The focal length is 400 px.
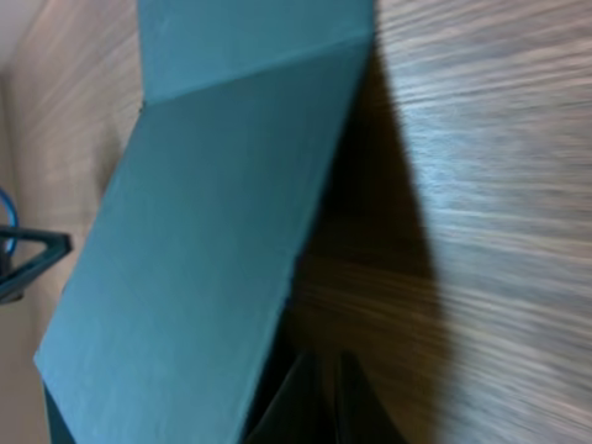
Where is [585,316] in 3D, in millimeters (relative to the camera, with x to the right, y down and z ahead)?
(74, 24, 96)

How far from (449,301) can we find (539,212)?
0.040 meters

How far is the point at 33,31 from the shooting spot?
0.528 m

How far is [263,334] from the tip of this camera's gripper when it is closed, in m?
0.033

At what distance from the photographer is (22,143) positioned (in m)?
0.687

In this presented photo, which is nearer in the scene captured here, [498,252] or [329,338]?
[498,252]

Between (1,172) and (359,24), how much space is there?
894 mm

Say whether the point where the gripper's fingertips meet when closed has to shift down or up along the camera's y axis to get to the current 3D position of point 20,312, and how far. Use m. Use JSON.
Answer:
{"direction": "down", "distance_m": 0.145}

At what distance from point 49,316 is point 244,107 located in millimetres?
661

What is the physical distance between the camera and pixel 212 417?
12.5 centimetres

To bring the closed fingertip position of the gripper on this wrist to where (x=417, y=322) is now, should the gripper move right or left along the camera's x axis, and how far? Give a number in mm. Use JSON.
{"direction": "right", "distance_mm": 34}

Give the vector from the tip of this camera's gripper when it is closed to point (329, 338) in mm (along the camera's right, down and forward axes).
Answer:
(7, 15, 76)

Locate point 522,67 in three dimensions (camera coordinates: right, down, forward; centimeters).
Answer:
(6.1, -4.1, 10.1)

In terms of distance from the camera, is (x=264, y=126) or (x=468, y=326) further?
(x=264, y=126)

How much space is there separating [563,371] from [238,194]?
4.80 inches

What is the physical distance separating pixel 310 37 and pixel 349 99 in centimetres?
4.0

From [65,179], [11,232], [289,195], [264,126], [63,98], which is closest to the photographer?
[289,195]

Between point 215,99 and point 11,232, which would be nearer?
point 215,99

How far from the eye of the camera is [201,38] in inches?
8.49

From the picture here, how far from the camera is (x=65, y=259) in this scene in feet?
1.763

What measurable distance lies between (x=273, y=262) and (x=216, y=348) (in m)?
0.035

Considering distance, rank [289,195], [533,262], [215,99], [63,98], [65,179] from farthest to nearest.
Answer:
[65,179] → [63,98] → [215,99] → [289,195] → [533,262]

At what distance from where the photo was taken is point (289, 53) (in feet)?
0.542

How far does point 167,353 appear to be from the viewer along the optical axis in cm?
15.4

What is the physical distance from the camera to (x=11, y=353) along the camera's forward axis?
2.713 feet

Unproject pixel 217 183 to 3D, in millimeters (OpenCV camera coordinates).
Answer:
(-33, -17, 174)

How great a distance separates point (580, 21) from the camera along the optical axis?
9.0cm
